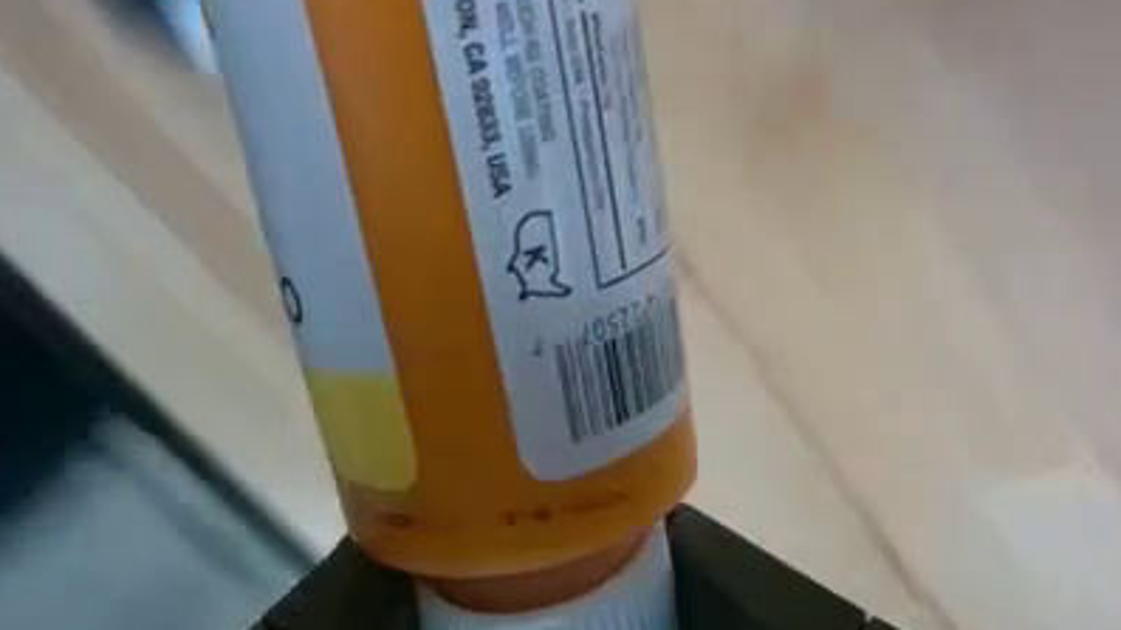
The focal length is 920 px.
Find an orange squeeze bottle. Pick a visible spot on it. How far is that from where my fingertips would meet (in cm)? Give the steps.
Where the fingertips would meet: pixel (557, 560), depth ≈ 10.9 cm
Orange squeeze bottle: pixel (447, 204), depth ≈ 7.1 cm
Forward = object depth − fingertip depth = 7.1 − 10.9 = -3.8 cm
Right of the fingertips ≈ -1.2 cm
Down from the fingertips ≈ -3.4 cm
Straight-line distance = √(forward² + right² + down²) = √((-3.8)² + (-1.2)² + (-3.4)²) = 5.2 cm
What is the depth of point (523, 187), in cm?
7.1
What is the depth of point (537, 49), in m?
0.069
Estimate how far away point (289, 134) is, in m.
0.072
